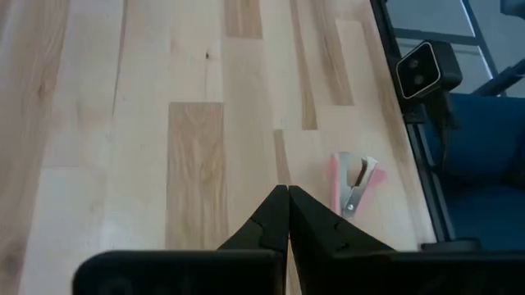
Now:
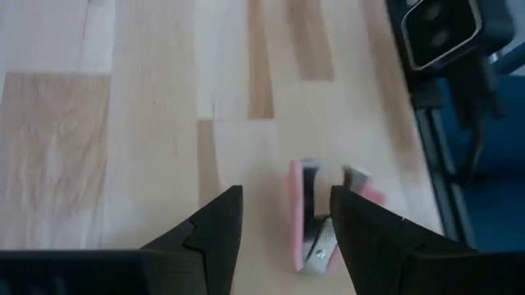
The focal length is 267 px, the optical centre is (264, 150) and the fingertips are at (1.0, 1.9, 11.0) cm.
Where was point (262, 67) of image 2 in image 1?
[308, 97]
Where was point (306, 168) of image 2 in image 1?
[341, 157]
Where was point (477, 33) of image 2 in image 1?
[439, 78]
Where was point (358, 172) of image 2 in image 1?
[371, 160]
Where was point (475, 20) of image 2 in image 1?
[438, 70]
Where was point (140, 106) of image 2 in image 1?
[241, 122]
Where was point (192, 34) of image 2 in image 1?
[266, 77]
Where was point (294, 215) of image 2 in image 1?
[334, 185]
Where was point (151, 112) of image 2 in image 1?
[247, 125]
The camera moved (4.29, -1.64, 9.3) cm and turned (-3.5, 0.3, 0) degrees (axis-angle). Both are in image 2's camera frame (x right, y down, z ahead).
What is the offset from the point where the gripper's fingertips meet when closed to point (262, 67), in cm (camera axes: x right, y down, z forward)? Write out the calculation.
Same point in image 1: (308, 97)
Lens distortion: small
Corrected for the turn = (308, 97) rotated by (3.5, -0.3, 0) degrees = (307, 80)
Parallax in x = 307 − 262 = 45 px
Pixels from centre = 307 − 264 = 43 px
Depth = (focal length × move right − pixels from centre × move ahead) ÷ parallax = (267 × 4.29 − 43 × 9.3) ÷ 45 = (1145.43 − 399.9) ÷ 45 = 745.53 ÷ 45 = 16.6 cm
Right of the camera = (x − centre x) × depth ÷ focal length = (262 − 264) × 16.6 ÷ 267 = -0.1 cm
Down from the camera = (y − centre y) × depth ÷ focal length = (67 − 150) × 16.6 ÷ 267 = -5.2 cm
Offset = (right, down, depth) − fingertips = (-0.1, -5.2, 16.6) − (1.0, 1.9, 11.0) = (-1.1, -7.1, 5.6) cm
Is that point where the fingertips would close? no
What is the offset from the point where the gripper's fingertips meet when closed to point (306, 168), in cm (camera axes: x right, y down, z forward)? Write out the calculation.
Same point in image 1: (341, 157)
Lens distortion: small
Corrected for the turn = (341, 157) rotated by (3.5, -0.3, 0) degrees = (340, 141)
Parallax in x = 340 − 306 = 34 px
Pixels from centre = 340 − 264 = 76 px
Depth = (focal length × move right − pixels from centre × move ahead) ÷ parallax = (267 × 4.29 − 76 × 9.3) ÷ 34 = (1145.43 − 706.8) ÷ 34 = 438.63 ÷ 34 = 12.9 cm
Right of the camera = (x − centre x) × depth ÷ focal length = (306 − 264) × 12.9 ÷ 267 = 2.0 cm
Down from the camera = (y − centre y) × depth ÷ focal length = (168 − 150) × 12.9 ÷ 267 = 0.9 cm
Offset = (right, down, depth) − fingertips = (2.0, 0.9, 12.9) − (1.0, 1.9, 11.0) = (1.0, -1.0, 1.9) cm
Is that point where the fingertips would close? no
